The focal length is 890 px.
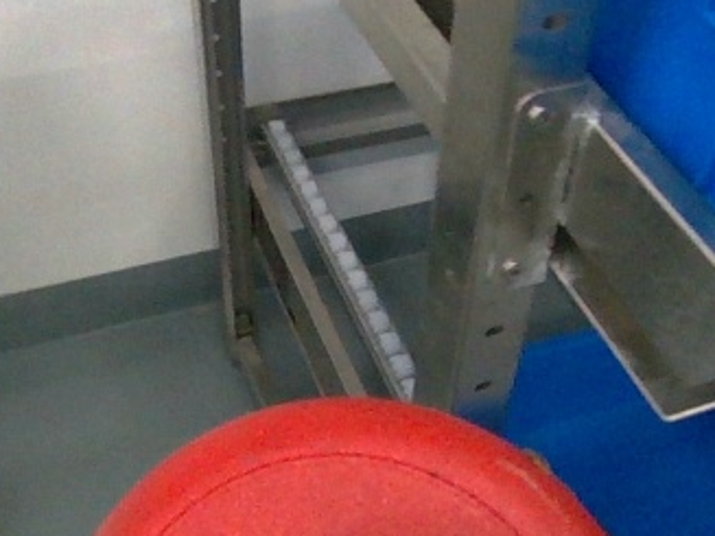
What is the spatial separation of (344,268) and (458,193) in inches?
23.15

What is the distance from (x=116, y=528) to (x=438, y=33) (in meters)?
0.514

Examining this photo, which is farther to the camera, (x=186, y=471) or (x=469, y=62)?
(x=469, y=62)

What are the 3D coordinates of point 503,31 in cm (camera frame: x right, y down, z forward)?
(6.8, -11.1, 43.0)

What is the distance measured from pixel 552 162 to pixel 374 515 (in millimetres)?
439

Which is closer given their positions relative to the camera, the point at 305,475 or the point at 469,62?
the point at 305,475

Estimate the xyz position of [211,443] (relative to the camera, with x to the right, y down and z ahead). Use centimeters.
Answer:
(-1.2, 1.4, 6.8)

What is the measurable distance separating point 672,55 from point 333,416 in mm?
422

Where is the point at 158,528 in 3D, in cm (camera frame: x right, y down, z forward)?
(-1.5, 2.0, 6.5)

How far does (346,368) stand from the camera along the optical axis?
969 mm

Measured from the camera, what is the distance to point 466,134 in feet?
1.593

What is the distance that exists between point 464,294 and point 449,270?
1.8 centimetres

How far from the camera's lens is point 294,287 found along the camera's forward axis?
1.061m

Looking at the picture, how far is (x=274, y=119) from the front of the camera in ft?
4.160

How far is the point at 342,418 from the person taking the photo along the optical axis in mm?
69

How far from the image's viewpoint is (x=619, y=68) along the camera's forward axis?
490 millimetres

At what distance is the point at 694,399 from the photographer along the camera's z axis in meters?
0.468

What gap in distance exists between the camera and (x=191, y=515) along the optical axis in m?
0.065

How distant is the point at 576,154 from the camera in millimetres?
483

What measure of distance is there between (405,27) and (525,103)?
0.131 metres
